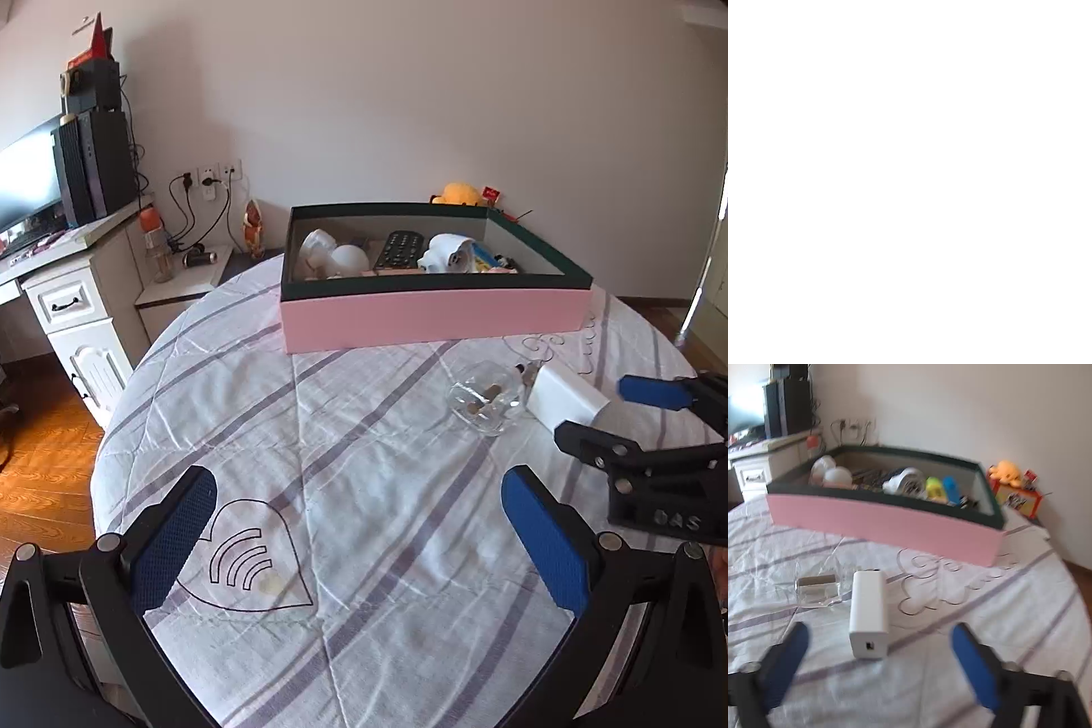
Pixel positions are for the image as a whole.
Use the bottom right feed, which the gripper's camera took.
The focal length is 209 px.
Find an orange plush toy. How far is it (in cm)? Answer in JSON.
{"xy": [1007, 472], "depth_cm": 87.5}
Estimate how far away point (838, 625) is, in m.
0.153
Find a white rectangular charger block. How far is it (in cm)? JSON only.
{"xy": [868, 617], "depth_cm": 11.9}
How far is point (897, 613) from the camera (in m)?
0.162
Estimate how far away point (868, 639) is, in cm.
11.7
